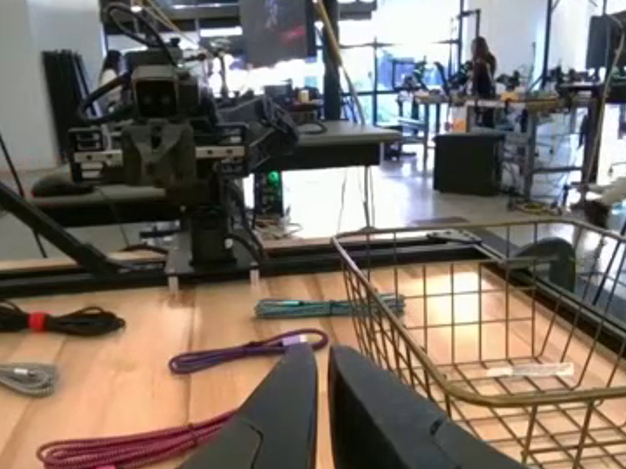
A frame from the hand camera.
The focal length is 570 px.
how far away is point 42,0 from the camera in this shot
205.8 in

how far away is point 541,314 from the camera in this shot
23.7 in

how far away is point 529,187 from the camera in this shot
180.6 in

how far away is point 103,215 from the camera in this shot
26.1 in

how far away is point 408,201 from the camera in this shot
187.5 in

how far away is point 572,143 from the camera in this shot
180.0 in

